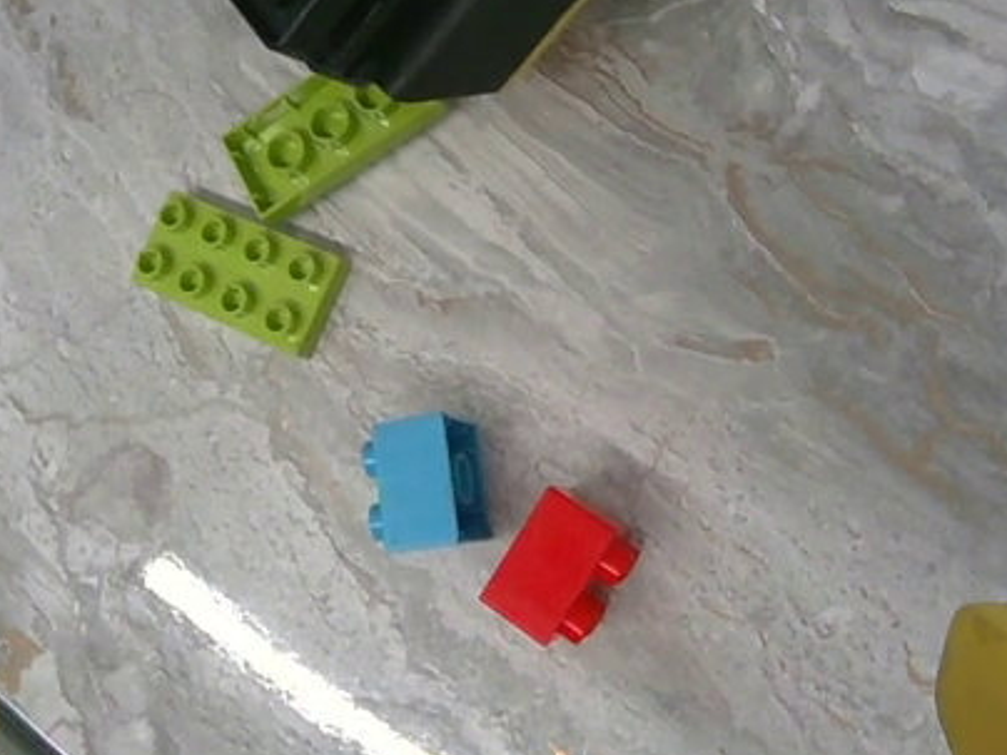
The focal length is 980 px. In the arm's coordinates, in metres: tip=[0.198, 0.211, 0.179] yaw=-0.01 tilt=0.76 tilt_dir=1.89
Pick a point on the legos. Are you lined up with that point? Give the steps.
Legos: pixel (243, 267)
Where the gripper would land, going straight down: (655, 596)
Gap right in the image ≈ -0.113 m
Gap up in the image ≈ 0.095 m
Image right, in the arm's axes = (cos(yaw), sin(yaw)) = (cos(-0.01), sin(-0.01)) = (1.000, -0.010)
Image up, in the arm's axes = (-sin(yaw), cos(yaw)) = (0.010, 1.000)
Move = gap right × image right + gap up × image up = -0.113 × (1.000, -0.010) + 0.095 × (0.010, 1.000) = (-0.112, 0.096) m
Goal = tip + move = (0.198, 0.211) + (-0.112, 0.096) = (0.086, 0.307) m
Length of the move = √((-0.112)² + 0.096²) = 0.148 m
Lined up (within 0.02 m)? 0.148 ≥ 0.02, so no
